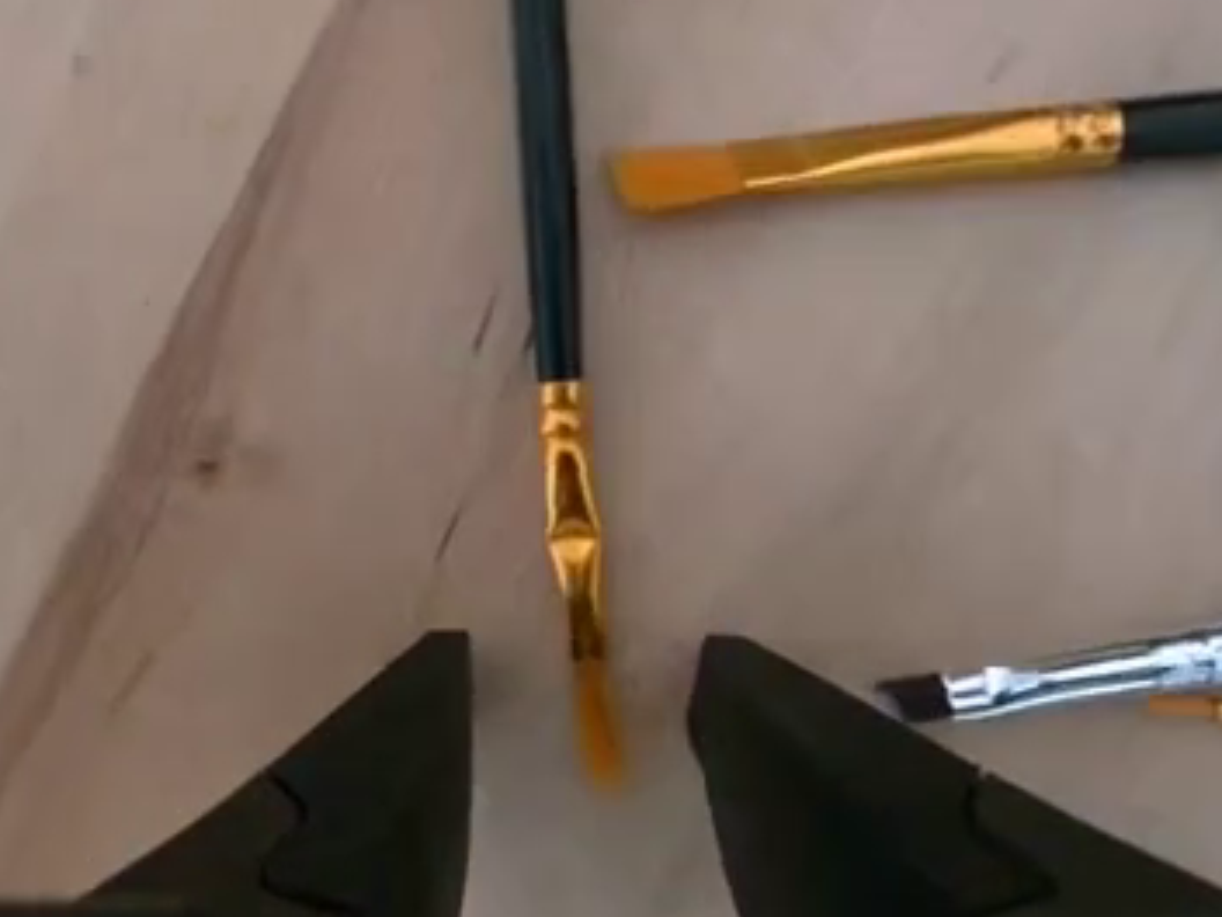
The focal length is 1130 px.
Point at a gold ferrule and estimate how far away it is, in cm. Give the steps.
Pixel: (1032, 140)
Endpoints: (739, 167), (1123, 134)
Size in pixels = √((1123 - 739)² + (167 - 134)²) = 385 px
True size ≈ 3.3 cm
Distance = focal length · true size / size in pixels = 1130 · 3.3 / 385 = 9.7 cm
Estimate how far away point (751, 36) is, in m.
0.099
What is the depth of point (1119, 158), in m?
0.097
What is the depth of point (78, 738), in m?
0.106
